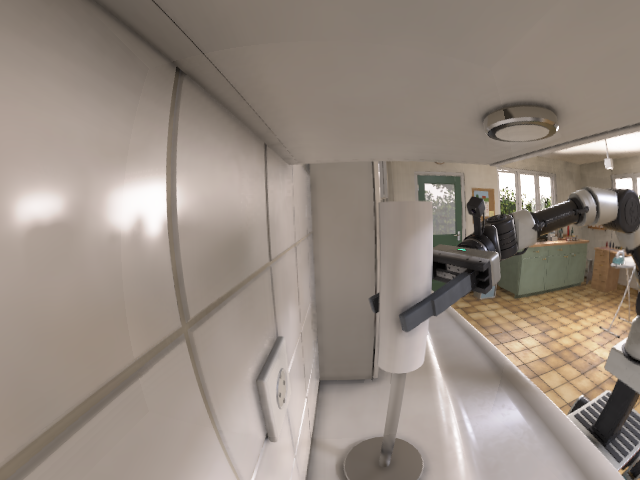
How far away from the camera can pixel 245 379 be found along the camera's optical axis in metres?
0.163

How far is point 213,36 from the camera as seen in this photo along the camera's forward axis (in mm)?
72

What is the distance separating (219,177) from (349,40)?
0.106 metres

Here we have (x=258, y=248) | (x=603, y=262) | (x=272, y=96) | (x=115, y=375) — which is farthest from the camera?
(x=603, y=262)

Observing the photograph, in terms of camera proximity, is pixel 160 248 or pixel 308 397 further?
pixel 308 397

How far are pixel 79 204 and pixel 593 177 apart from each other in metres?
6.596

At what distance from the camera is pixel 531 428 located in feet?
1.100

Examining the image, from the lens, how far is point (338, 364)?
0.701m

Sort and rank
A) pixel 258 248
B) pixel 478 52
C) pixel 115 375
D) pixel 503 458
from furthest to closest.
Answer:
pixel 503 458 > pixel 258 248 > pixel 478 52 > pixel 115 375

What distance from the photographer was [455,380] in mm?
620

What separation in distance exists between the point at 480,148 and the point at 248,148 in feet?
0.850

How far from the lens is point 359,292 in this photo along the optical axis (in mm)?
672

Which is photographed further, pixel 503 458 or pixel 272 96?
pixel 503 458

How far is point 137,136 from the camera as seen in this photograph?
7.1cm

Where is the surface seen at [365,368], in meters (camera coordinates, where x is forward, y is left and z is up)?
(0.697, -0.139, -0.392)

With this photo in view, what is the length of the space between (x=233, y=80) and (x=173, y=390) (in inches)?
6.04

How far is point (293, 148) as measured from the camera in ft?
0.888

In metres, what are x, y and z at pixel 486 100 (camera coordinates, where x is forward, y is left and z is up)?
(0.126, -0.112, 0.093)

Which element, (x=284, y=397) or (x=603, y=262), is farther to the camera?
(x=603, y=262)

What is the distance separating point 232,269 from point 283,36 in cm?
13.8

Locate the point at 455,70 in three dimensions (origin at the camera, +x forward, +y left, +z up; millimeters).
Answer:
(99, -71, 89)

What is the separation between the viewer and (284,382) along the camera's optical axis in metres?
0.235

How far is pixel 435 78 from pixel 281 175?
0.777ft
